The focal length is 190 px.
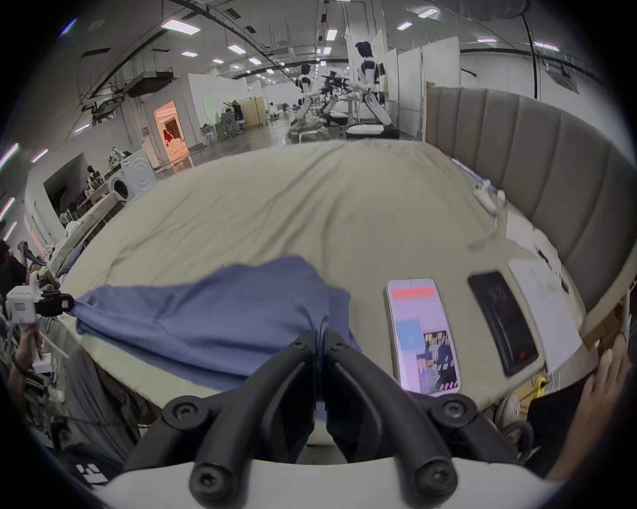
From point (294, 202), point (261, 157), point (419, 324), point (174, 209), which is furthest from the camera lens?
point (261, 157)

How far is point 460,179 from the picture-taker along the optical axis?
46.1 cm

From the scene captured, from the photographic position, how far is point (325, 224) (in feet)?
1.124

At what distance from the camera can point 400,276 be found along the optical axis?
9.62 inches

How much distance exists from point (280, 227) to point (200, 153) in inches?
254.27

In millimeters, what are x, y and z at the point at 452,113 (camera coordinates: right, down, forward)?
(575, -607, 517)

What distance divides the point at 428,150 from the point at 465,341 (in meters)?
0.862

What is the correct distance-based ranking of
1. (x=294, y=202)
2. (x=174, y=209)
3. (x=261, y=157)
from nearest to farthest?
(x=294, y=202)
(x=174, y=209)
(x=261, y=157)

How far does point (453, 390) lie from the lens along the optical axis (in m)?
0.123

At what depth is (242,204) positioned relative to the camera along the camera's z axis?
44.1 cm

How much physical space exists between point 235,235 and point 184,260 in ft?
0.381

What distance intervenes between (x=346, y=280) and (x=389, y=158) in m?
0.568

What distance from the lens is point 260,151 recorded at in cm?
89.1

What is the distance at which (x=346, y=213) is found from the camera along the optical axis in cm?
36.3

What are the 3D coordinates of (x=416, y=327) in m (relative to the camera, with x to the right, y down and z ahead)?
(0.108, 0.080, 0.180)

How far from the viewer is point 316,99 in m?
2.951

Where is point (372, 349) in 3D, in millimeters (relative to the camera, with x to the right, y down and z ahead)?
(57, 101, 180)

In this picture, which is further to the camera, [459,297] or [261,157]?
[261,157]

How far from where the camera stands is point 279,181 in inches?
20.52

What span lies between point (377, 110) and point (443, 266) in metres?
2.561

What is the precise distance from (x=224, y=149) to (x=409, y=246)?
17.791 ft

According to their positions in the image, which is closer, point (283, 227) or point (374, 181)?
point (283, 227)

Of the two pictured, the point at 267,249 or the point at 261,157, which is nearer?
the point at 267,249
